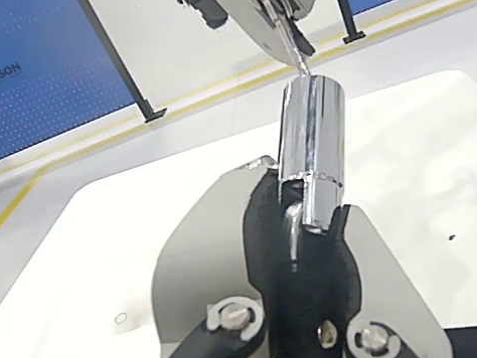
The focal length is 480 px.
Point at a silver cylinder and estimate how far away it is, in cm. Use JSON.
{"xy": [311, 143], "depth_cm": 12.8}
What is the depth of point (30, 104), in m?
3.143
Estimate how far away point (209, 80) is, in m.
3.210
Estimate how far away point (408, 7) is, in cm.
306.1
